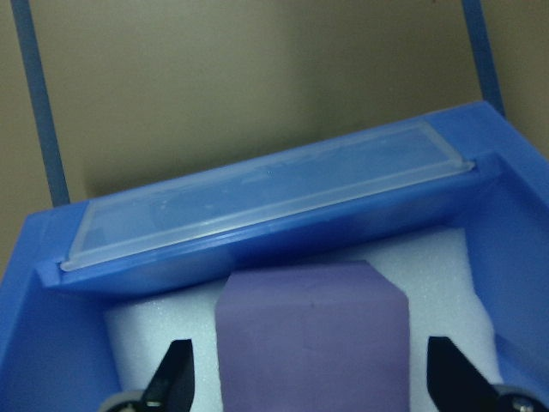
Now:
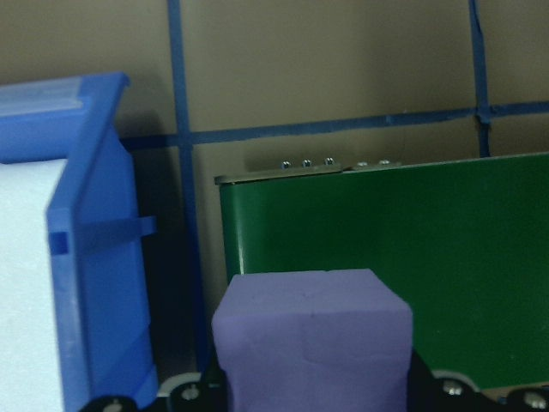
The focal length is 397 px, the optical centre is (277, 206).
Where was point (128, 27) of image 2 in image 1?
[407, 35]
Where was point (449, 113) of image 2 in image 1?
out of view
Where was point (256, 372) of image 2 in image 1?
moved
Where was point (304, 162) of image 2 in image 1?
out of view
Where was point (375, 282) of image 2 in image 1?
moved
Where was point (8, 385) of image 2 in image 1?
out of view
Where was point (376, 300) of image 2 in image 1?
moved
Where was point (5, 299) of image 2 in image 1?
out of view
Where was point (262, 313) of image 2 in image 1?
moved
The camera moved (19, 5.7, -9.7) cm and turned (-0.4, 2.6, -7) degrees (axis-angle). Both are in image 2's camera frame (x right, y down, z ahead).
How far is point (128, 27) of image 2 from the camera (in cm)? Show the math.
In image 1: (407, 35)
Lens distortion: small
Without the rotation = (407, 35) rotated by (0.4, -2.6, 7) degrees = (407, 50)
Shift in x = 407 − 128 = 279 px
Pixels from centre = 407 − 277 = 130 px
Depth = (focal length × move right − pixels from centre × move ahead) ÷ shift = (397 × 19 − 130 × (-9.7)) ÷ 279 = (7543 − (-1261)) ÷ 279 = 8804 ÷ 279 = 31.6 cm
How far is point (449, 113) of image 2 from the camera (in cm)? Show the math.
In image 1: out of view, so can't triangulate
Depth ≈ 31.9 cm
